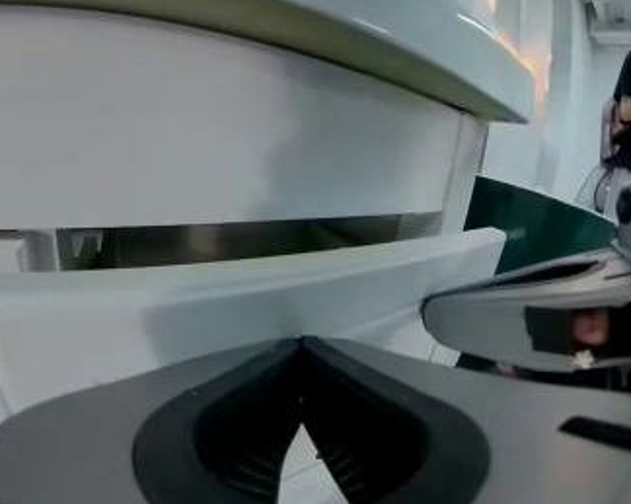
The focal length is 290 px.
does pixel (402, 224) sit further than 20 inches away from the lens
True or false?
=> false
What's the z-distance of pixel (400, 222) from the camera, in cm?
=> About 28.8 centimetres from the camera.
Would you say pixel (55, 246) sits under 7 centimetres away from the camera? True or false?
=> false
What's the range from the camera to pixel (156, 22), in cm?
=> About 8.3 centimetres from the camera.
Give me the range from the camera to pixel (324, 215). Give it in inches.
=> Looks like 6.8 inches.
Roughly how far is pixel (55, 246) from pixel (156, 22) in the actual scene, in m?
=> Looks like 0.112 metres.
